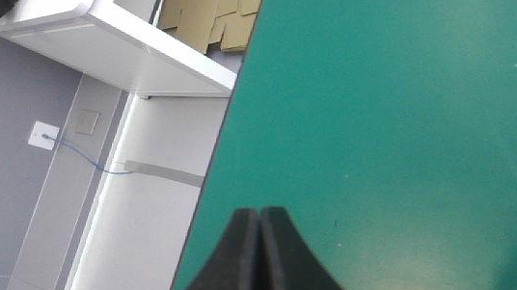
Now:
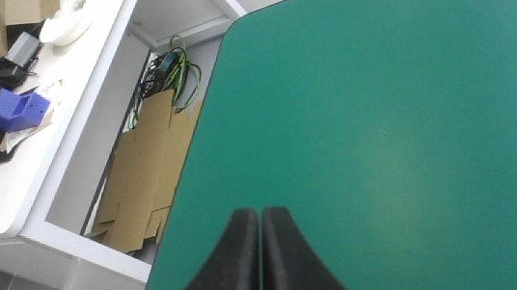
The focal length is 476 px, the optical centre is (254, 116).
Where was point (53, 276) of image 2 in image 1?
[121, 73]
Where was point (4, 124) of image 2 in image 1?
out of view
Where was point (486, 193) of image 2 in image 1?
out of view
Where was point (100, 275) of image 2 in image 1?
[169, 70]
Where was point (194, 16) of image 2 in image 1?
out of view
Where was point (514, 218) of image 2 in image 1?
out of view
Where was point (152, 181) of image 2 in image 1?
out of view
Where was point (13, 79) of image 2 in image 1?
out of view
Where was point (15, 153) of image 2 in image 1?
out of view
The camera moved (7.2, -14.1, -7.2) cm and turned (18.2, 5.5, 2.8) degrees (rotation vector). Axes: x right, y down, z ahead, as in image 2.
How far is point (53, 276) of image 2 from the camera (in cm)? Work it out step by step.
Match in image 1: (121, 73)
Lens distortion: small
Without the rotation = (121, 73) rotated by (-18.2, -5.5, -2.8) degrees = (68, 236)
Shift in y = 236 - 276 = -40 px
Pixels from centre = 236 - 116 = 120 px
Depth = (focal length · move down - pixels from centre · move ahead) / shift = (476 · (-14.1) - 120 · (-7.2)) / (-40) = (-6711.6 - (-864)) / (-40) = -5847.6 / (-40) = 146.2 cm
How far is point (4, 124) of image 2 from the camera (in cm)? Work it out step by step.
Match in image 1: out of view, so can't triangulate
Depth ≈ 127.6 cm
